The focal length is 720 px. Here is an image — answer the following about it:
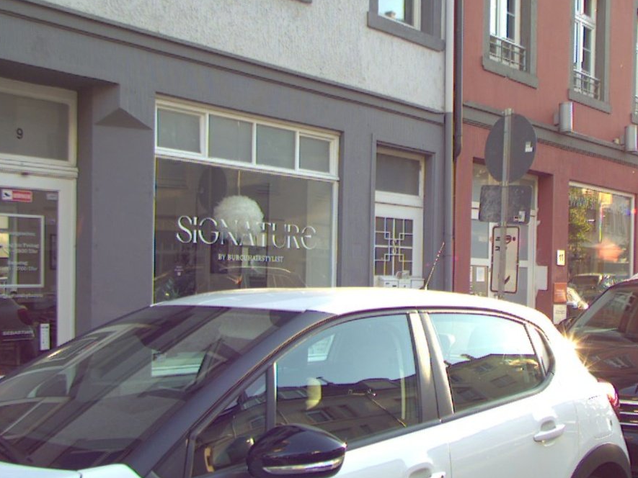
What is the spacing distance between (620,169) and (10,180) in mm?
10368

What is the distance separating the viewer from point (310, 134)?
8.05 m

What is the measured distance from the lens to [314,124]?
26.3ft

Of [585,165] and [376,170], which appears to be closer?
[376,170]

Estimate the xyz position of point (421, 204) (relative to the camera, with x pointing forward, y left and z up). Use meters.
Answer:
(9.34, -1.33, 0.42)

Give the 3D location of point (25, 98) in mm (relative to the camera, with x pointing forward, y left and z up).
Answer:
(6513, 2624, 1198)

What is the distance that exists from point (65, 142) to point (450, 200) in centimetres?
487

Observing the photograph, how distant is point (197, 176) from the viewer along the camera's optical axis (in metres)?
11.1

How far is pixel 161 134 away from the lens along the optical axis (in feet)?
22.4

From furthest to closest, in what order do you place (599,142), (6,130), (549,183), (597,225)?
(597,225)
(599,142)
(549,183)
(6,130)

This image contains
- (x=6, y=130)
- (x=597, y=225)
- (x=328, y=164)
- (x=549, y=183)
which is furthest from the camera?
(x=597, y=225)

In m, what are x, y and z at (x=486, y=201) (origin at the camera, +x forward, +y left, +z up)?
(6.61, -1.54, 0.32)

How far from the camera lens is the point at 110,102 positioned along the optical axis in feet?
21.0

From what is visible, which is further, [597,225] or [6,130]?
[597,225]

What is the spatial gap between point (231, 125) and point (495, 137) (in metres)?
2.79

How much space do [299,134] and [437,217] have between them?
7.88ft

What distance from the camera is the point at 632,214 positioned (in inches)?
528

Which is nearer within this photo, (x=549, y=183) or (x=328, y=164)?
(x=328, y=164)

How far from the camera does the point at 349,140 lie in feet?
27.2

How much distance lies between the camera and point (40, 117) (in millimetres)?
6524

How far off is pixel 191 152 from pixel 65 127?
3.77 feet

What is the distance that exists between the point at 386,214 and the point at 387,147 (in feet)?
2.60

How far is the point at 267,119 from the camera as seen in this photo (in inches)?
300
